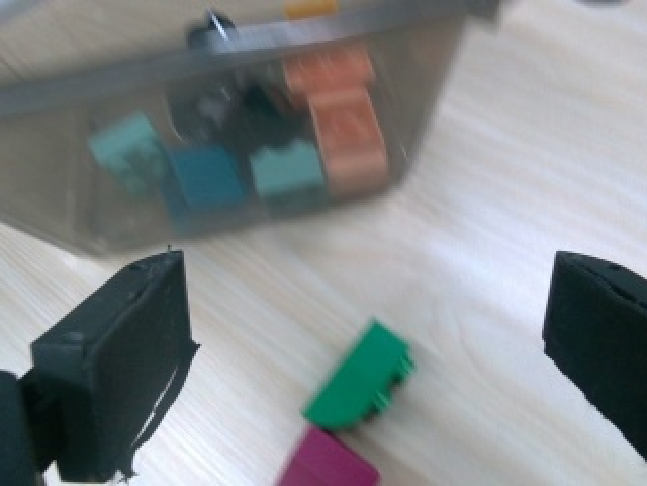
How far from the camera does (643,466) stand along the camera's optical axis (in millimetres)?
179

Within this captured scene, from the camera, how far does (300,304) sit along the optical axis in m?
0.219

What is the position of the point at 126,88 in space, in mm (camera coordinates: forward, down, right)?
(112, -40, -50)

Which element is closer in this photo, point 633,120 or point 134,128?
point 134,128

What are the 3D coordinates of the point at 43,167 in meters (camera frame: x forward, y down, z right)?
(0.149, -0.026, -0.095)

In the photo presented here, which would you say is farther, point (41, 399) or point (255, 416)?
point (255, 416)

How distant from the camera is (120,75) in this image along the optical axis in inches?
4.40

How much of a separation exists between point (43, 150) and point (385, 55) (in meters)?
0.114

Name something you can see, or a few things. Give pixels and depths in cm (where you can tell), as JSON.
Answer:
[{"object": "clear plastic bin", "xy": [23, 191]}, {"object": "blocky green brick", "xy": [360, 375], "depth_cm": 17.2}]

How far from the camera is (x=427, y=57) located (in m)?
0.149

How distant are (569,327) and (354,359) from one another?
3.96 inches

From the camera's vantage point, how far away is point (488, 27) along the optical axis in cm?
28.4

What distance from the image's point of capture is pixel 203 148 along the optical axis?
0.162 meters

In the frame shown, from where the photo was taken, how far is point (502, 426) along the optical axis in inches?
7.45

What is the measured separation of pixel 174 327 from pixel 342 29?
8.5 cm

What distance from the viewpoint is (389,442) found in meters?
0.190

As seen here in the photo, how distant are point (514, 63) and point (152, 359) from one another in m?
0.276

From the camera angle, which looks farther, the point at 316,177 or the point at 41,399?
the point at 316,177
